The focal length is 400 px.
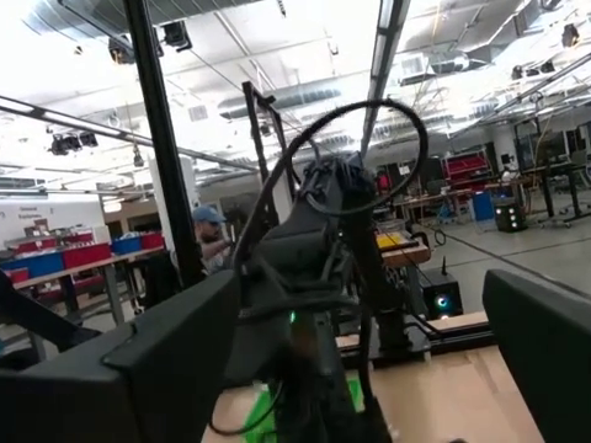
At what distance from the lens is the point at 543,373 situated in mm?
78

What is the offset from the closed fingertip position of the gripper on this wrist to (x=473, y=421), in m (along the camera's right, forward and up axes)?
(0.210, 0.388, -0.241)

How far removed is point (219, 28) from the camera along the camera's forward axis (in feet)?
12.470

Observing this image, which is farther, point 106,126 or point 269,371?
point 106,126

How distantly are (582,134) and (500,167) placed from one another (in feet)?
3.852

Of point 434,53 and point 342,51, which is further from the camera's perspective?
point 434,53

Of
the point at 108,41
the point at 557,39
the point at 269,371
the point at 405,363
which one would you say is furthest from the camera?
the point at 557,39

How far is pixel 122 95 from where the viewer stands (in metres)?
4.330

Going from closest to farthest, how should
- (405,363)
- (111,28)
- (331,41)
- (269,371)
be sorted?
(269,371), (405,363), (111,28), (331,41)

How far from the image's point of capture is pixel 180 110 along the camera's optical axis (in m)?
5.069

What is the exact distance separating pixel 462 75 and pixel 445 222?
2.060 m

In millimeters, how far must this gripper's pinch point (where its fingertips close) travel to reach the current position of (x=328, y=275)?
170

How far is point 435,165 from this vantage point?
5.520 metres

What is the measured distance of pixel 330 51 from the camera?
448.9cm

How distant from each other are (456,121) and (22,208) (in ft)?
18.542

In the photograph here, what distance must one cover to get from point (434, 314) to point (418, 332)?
1952mm

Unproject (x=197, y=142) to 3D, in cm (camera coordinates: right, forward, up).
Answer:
(-124.8, 527.8, 102.8)

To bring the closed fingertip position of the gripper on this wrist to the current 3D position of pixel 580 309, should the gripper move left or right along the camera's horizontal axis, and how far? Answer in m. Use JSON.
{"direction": "right", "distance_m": 0.036}

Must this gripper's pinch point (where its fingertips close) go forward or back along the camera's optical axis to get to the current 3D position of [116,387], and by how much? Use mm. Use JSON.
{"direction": "back", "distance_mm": 49}

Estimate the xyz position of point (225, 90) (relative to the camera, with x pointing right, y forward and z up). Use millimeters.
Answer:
(-858, 5084, 1647)

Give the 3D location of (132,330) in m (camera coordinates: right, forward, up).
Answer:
(-0.029, 0.073, -0.019)

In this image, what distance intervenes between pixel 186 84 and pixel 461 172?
149.22 inches

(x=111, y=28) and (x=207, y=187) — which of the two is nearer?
(x=111, y=28)

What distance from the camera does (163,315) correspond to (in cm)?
8.0

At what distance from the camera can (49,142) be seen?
202.89 inches

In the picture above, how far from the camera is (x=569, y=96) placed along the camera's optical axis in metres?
5.103

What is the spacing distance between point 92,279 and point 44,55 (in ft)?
7.105
